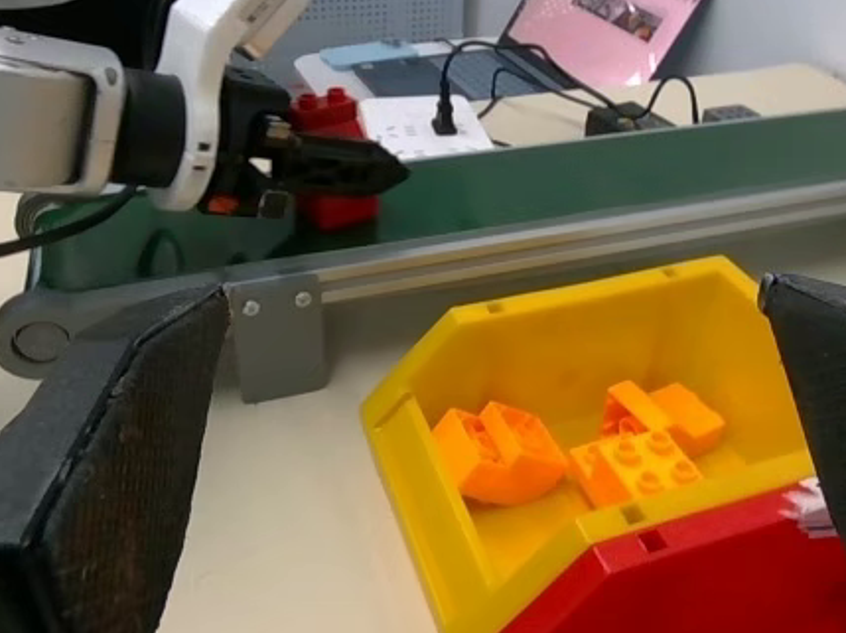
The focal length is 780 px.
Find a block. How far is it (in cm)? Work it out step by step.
Pixel: (695, 430)
Edge pixels: (667, 387), (712, 447)
Apparent span = sqrt((712 - 667)^2 + (447 - 387)^2) = 75 px
Real span ≈ 3.3 cm
Depth = focal length * real span / apparent span = 780 * 3.3 / 75 = 34.3 cm
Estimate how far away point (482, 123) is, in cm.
70.5
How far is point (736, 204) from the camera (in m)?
0.431
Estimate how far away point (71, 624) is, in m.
0.061
